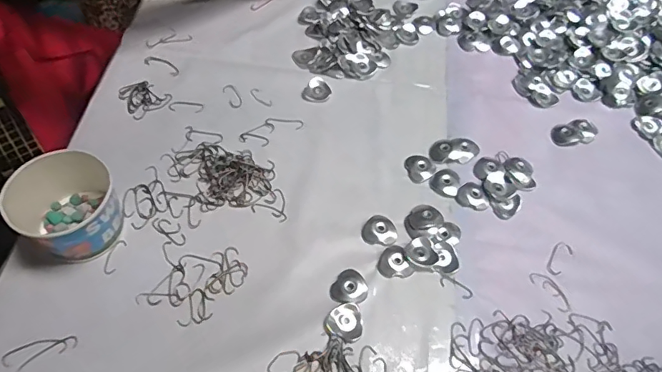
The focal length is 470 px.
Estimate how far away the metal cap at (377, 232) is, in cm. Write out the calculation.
Edge pixels: (361, 231), (396, 231)
Actual size ≈ 3.9 cm
Apparent size = 396 − 361 = 35 px
Distance from the camera = focal length × actual size / apparent size = 470 × 3.9 / 35 = 52.4 cm
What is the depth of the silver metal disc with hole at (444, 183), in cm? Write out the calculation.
Edge pixels: (429, 183), (459, 183)
Actual size ≈ 3.6 cm
Apparent size = 459 − 429 = 30 px
Distance from the camera = focal length × actual size / apparent size = 470 × 3.6 / 30 = 56.4 cm
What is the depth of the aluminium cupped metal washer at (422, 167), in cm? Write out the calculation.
Edge pixels: (404, 167), (436, 167)
Actual size ≈ 3.8 cm
Apparent size = 436 − 404 = 32 px
Distance from the camera = focal length × actual size / apparent size = 470 × 3.8 / 32 = 55.8 cm
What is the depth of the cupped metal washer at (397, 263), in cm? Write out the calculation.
Edge pixels: (376, 266), (413, 266)
Actual size ≈ 3.8 cm
Apparent size = 413 − 376 = 37 px
Distance from the camera = focal length × actual size / apparent size = 470 × 3.8 / 37 = 48.3 cm
